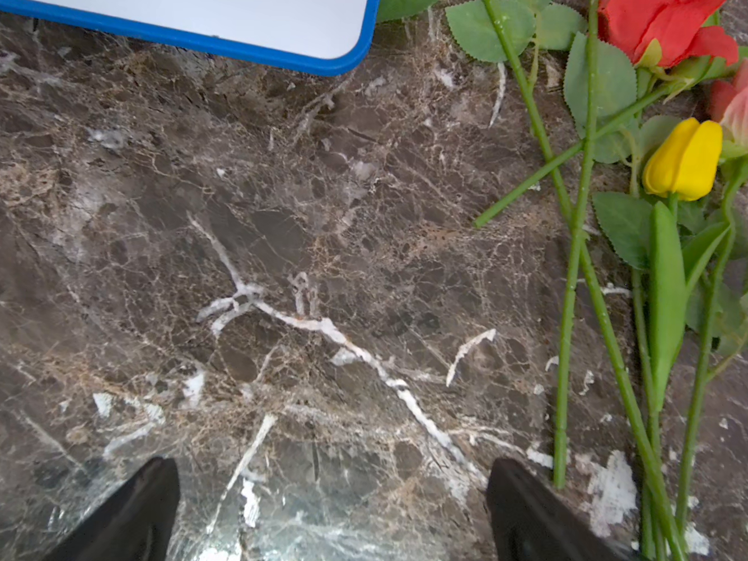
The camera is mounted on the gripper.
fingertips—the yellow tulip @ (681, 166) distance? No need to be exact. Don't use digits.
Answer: two hundred sixty-six millimetres
